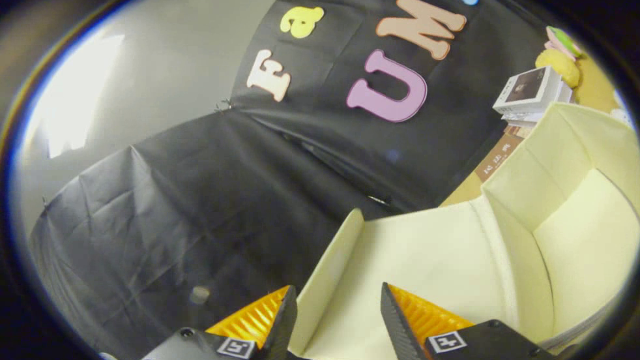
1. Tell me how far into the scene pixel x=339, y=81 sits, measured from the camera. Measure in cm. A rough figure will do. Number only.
88
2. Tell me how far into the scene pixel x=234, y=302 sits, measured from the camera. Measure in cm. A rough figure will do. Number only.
57
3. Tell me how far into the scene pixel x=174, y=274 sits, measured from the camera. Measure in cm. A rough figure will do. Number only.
59
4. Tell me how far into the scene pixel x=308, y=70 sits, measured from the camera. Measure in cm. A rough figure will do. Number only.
92
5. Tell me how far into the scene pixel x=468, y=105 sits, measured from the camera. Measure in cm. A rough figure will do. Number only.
65
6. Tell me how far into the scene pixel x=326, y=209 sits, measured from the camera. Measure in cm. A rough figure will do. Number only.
93
